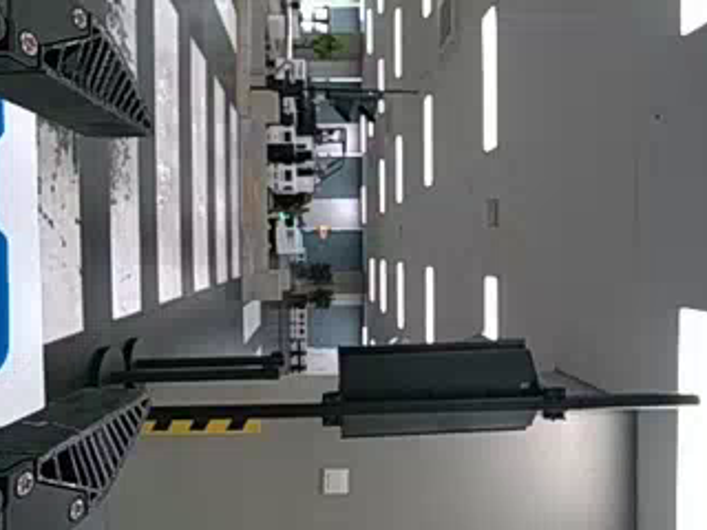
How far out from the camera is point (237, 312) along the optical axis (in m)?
6.413

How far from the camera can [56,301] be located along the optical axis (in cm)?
192.2

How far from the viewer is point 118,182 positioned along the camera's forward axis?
2.545 meters

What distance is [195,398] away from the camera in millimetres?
2609

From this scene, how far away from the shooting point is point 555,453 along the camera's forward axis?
251.1cm

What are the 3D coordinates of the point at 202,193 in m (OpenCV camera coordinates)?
(-1.451, -0.687, 4.477)

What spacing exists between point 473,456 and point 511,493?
28.2cm

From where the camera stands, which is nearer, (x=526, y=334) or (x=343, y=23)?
(x=526, y=334)

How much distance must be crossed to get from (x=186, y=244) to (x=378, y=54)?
287.55 inches

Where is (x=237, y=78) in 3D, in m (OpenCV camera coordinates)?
(-1.588, -2.547, 6.394)

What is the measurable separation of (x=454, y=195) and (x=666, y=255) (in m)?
3.587

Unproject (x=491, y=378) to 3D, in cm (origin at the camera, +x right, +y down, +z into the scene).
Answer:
(49.7, 41.4, 177.0)

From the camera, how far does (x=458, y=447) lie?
2471 mm

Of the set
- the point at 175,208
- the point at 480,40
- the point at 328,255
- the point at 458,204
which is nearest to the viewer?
the point at 175,208

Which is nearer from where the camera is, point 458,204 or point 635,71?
point 635,71

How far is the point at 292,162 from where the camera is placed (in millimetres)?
9754

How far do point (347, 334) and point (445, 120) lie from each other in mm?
7479

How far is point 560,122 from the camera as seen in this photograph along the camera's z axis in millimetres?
3325

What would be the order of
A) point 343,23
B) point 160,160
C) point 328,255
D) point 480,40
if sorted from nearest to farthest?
point 160,160
point 480,40
point 343,23
point 328,255

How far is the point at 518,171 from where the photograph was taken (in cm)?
400.2

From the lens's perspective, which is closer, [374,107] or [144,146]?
[144,146]

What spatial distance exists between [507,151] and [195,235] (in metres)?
2.845

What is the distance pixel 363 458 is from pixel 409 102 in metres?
6.579
